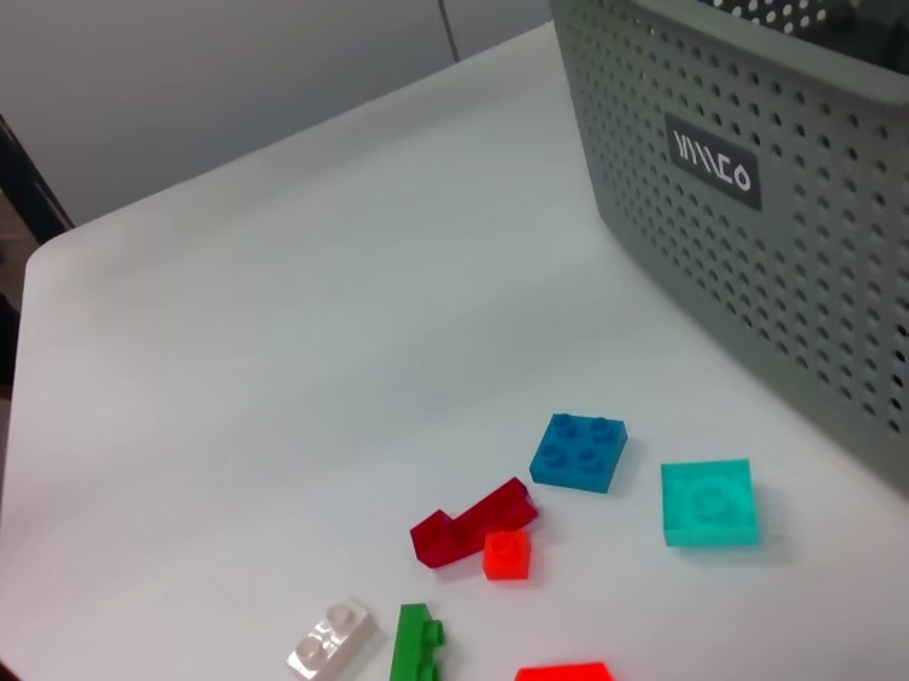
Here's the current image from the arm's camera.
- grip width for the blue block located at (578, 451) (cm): 3.2
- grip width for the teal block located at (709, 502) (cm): 3.2
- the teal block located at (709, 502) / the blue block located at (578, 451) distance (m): 0.056
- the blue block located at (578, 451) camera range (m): 0.344
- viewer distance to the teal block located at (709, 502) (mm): 310
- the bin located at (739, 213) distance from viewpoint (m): 0.301
